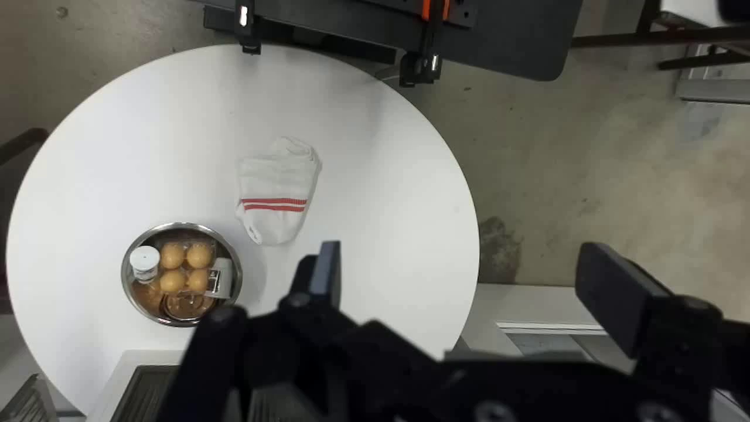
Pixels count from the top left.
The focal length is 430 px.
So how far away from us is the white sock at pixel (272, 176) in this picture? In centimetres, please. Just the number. 78
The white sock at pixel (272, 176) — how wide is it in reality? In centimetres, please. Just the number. 13
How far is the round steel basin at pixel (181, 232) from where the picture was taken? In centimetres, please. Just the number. 78
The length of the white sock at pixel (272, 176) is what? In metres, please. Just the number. 0.20
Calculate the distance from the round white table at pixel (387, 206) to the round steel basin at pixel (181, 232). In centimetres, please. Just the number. 38
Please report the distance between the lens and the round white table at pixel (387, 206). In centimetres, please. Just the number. 85
